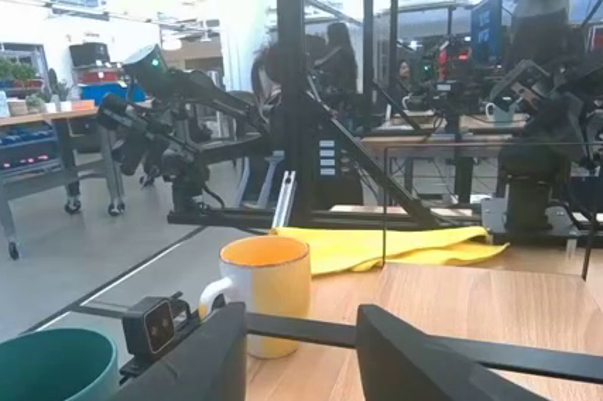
If I slice the image with a vertical cut through the gripper, which piece, left or right, would not contain the green cup? right
If the green cup gets picked up only if it is not closer to the camera than the mug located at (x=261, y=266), does the green cup get picked up? no
The green cup would fall on which page of a book spread, right or left, if the image is printed as-is? left
